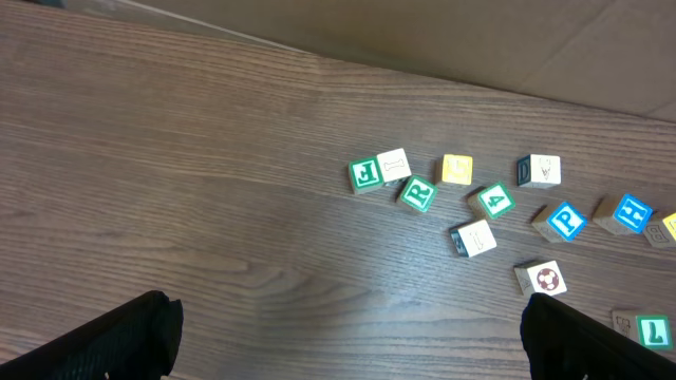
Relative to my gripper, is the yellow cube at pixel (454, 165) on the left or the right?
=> right
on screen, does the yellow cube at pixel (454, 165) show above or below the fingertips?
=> Above
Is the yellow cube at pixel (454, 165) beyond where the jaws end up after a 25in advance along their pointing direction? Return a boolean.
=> False
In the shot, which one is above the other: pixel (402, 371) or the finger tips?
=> The finger tips
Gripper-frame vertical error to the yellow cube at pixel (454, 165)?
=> 2.4in down
